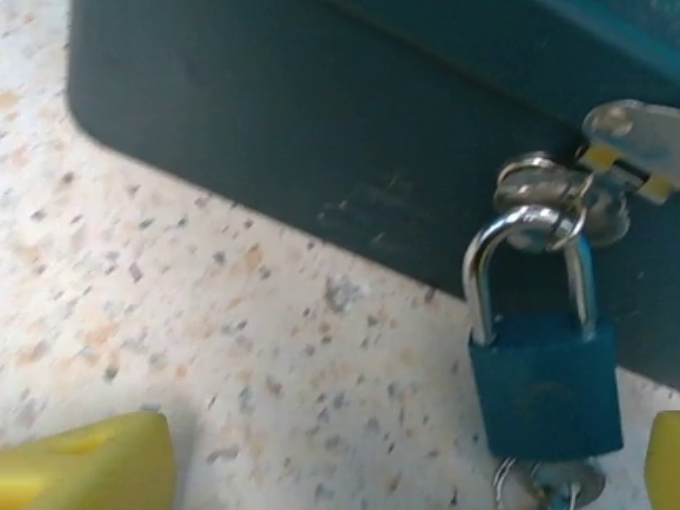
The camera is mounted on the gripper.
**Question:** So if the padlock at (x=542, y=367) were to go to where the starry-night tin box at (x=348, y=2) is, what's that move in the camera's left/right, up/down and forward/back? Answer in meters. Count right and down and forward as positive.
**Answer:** -0.030, -0.052, -0.030

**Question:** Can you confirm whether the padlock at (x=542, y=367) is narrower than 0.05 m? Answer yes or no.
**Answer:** Yes.

